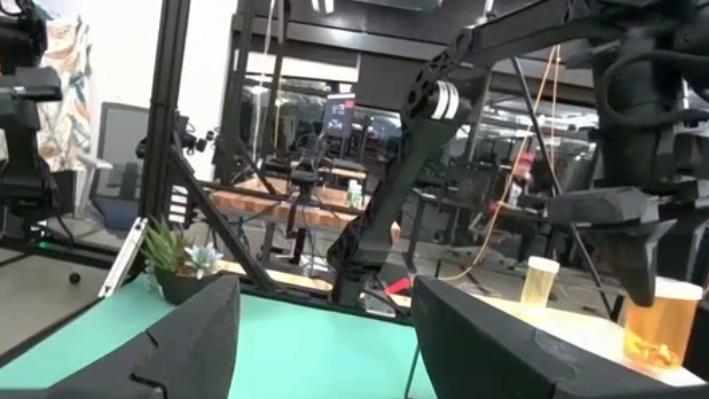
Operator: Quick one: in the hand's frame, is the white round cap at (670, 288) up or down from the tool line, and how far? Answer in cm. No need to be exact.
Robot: down: 11cm
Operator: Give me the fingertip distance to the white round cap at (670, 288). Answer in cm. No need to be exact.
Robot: roughly 36cm
